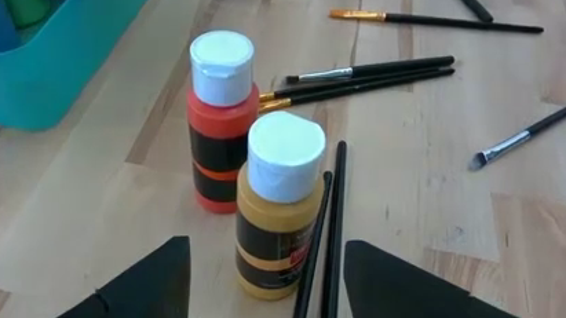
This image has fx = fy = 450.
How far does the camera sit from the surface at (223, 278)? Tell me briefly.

The camera is separated from the surface at (223, 278) by 22.5 centimetres.

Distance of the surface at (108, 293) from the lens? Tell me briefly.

From the lens, the surface at (108, 293) is about 7.1 centimetres away.

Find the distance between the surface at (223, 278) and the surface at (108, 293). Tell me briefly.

The distance separating the surface at (223, 278) and the surface at (108, 293) is roughly 15.9 centimetres.

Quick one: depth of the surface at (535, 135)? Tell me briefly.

The surface at (535, 135) has a depth from the camera of 30.6 centimetres.

